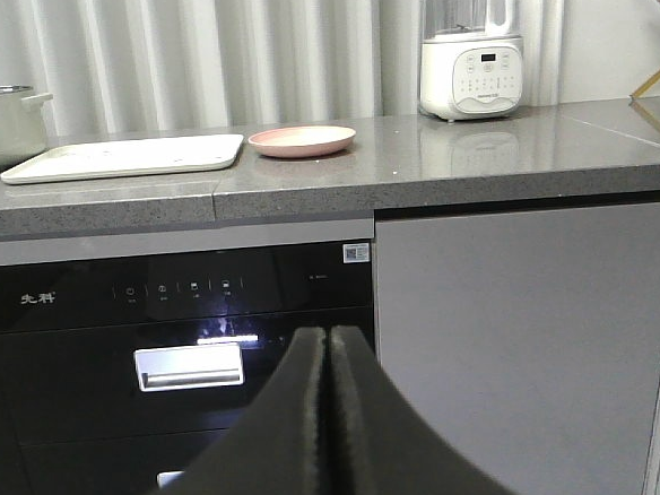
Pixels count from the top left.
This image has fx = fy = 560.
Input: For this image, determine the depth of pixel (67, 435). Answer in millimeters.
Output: It's 928 millimeters away.
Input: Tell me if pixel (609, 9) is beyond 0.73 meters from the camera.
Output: Yes.
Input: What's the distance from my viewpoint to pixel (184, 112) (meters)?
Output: Approximately 1.383 meters.
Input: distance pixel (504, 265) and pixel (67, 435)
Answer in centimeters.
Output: Approximately 74.3 centimeters.
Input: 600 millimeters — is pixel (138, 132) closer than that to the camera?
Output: No.
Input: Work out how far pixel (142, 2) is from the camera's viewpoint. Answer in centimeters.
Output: It's roughly 126.2 centimeters from the lens.
